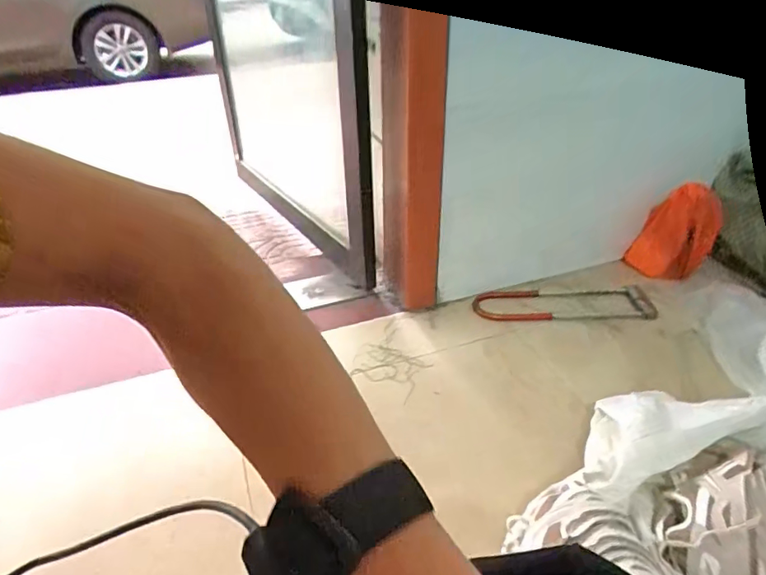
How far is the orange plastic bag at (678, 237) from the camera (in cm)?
119.0
